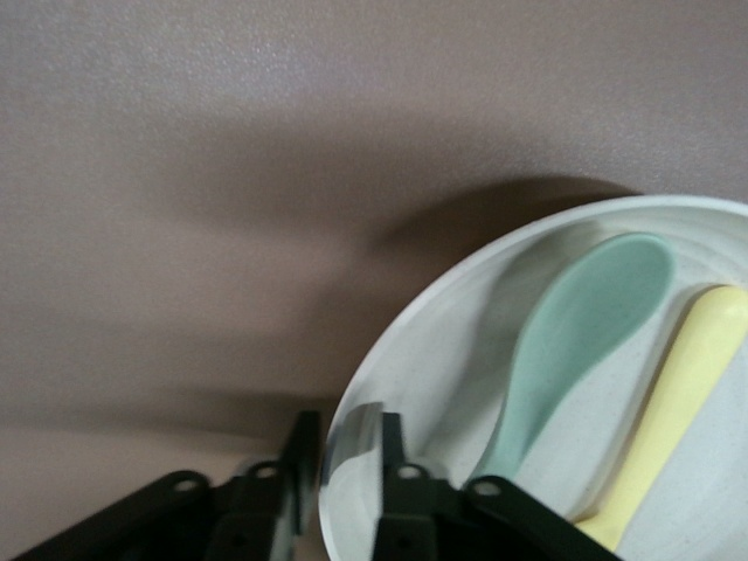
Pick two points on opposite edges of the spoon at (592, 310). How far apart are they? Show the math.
True size ≈ 7.2 cm
Endpoints: (498, 420), (656, 237)
Apparent size = √((656 − 498)² + (420 − 237)²) = 242 px
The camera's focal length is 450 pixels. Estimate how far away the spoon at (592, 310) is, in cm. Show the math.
Distance from the camera = focal length × true size / apparent size = 450 × 7.2 / 242 = 13.4 cm
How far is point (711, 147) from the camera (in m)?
0.149
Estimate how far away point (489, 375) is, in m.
0.159
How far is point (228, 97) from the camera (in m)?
0.128
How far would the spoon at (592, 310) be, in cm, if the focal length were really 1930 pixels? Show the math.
Distance from the camera = focal length × true size / apparent size = 1930 × 7.2 / 242 = 57.4 cm
